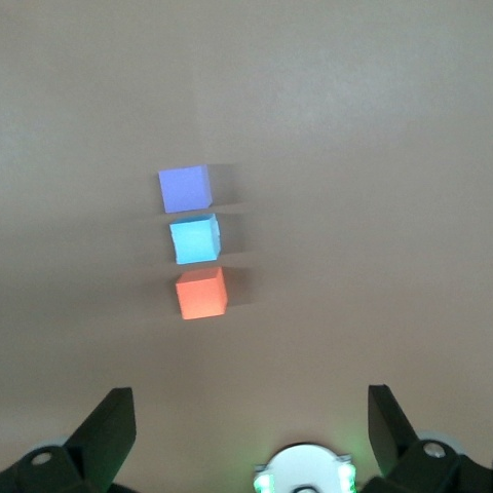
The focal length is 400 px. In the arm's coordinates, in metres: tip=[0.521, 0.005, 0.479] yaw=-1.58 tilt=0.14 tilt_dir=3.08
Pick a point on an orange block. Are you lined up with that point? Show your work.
Orange block: at (200, 288)
Where the gripper would land: (270, 210)
Gap right in the image: about -0.104 m
Gap up in the image: about -0.108 m
Image right, in the arm's axes = (cos(yaw), sin(yaw)) = (cos(-1.58), sin(-1.58)) = (-0.009, -1.000)
Image up, in the arm's axes = (-sin(yaw), cos(yaw)) = (1.000, -0.009)
Move = gap right * image right + gap up * image up = -0.104 * (-0.009, -1.000) + (-0.108) * (1.000, -0.009) = (-0.107, 0.105) m
Target = tip + move = (0.521, 0.005) + (-0.107, 0.105) = (0.414, 0.110) m
Length of the move = sqrt((-0.107)^2 + 0.105^2) = 0.150 m
Lined up (within 0.02 m)? 0.150 >= 0.02, so no
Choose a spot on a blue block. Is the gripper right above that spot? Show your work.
Blue block: at (185, 185)
Where the gripper would land: (270, 210)
Gap right in the image: about -0.115 m
Gap up in the image: about 0.046 m
Image right, in the arm's axes = (cos(yaw), sin(yaw)) = (cos(-1.58), sin(-1.58)) = (-0.009, -1.000)
Image up, in the arm's axes = (-sin(yaw), cos(yaw)) = (1.000, -0.009)
Move = gap right * image right + gap up * image up = -0.115 * (-0.009, -1.000) + 0.046 * (1.000, -0.009) = (0.047, 0.115) m
Target = tip + move = (0.521, 0.005) + (0.047, 0.115) = (0.568, 0.120) m
Length of the move = sqrt(0.047^2 + 0.115^2) = 0.124 m
Lined up (within 0.02 m)? 0.124 >= 0.02, so no
